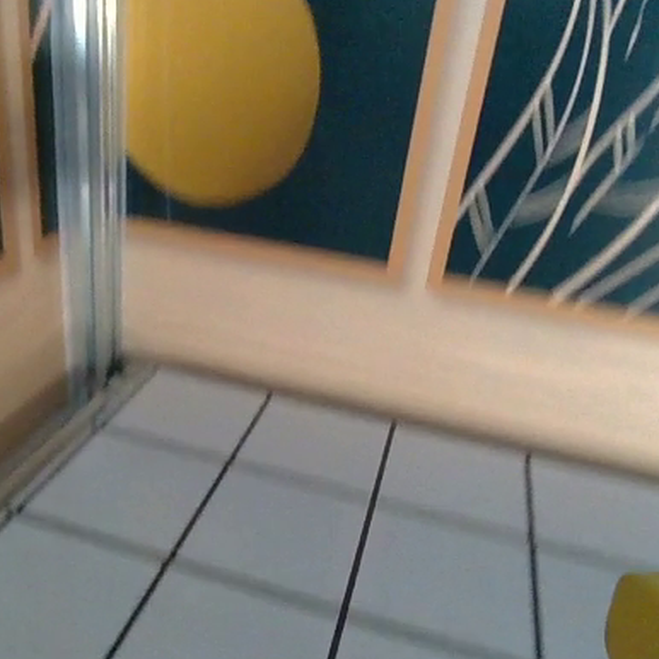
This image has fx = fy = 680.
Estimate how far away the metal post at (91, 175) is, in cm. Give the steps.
Physical size ≈ 5.3 cm
Edge pixels: (57, 175), (125, 175)
Apparent size = 125 - 57 = 68 px
Depth = focal length · physical size / apparent size = 680 · 5.3 / 68 = 53.0 cm
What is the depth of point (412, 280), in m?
0.502
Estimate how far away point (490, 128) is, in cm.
44.7
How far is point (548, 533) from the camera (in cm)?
42.6
